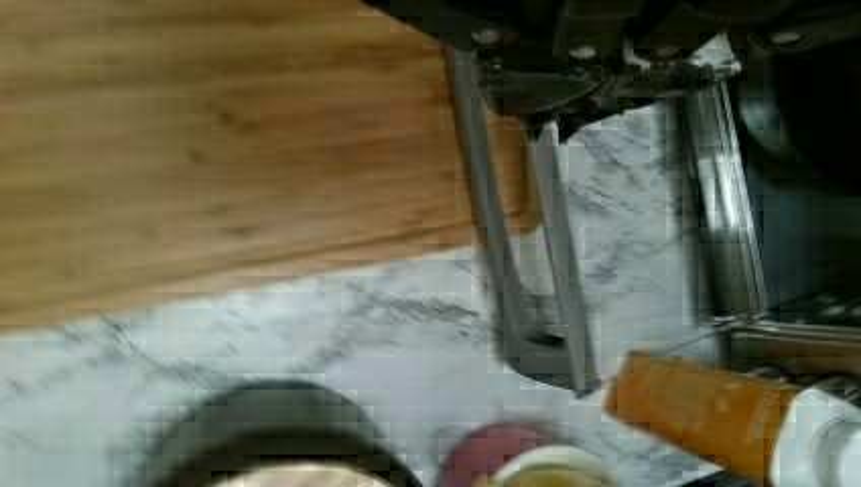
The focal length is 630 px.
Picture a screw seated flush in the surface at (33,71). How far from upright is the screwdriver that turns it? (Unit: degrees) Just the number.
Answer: 1
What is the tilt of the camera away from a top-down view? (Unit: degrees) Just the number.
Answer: 17
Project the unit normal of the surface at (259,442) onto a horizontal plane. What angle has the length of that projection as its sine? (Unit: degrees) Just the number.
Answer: 76
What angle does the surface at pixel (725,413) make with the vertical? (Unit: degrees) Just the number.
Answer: 1
